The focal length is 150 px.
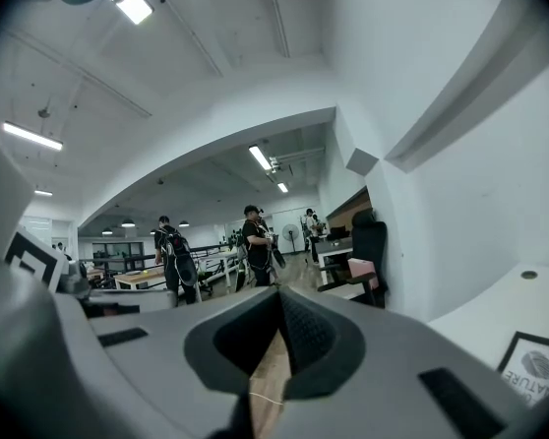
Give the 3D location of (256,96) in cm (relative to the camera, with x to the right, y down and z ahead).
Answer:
(-20.8, -134.6, 133.3)

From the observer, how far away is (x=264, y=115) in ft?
4.244

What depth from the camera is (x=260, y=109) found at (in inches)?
51.55

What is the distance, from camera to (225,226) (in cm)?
478.4

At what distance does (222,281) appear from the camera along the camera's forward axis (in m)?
3.726

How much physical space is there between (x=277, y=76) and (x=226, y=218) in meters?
4.433

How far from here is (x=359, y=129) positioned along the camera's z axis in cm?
98.5

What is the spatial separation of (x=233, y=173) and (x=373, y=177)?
410.0 cm

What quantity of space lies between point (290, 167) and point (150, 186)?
4.344 m

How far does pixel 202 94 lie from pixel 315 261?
4474 mm

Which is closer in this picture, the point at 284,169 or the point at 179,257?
the point at 179,257

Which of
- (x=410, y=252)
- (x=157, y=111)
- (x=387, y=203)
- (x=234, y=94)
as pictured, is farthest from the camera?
(x=157, y=111)

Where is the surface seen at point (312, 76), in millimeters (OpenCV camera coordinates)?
(412, -1571, 1195)

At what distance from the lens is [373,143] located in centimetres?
94.7

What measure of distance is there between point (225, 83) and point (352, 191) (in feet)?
7.632

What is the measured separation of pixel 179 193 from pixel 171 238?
3.137 m

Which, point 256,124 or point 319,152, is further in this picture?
point 319,152

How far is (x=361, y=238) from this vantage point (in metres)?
1.338

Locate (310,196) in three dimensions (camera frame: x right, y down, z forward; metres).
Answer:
(1.246, -0.799, 4.999)

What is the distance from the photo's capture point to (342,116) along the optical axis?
1.064m

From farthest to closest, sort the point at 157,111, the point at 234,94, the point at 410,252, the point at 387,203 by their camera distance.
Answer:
the point at 157,111 → the point at 234,94 → the point at 387,203 → the point at 410,252

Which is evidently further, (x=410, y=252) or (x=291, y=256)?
(x=291, y=256)

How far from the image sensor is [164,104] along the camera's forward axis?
1777 mm
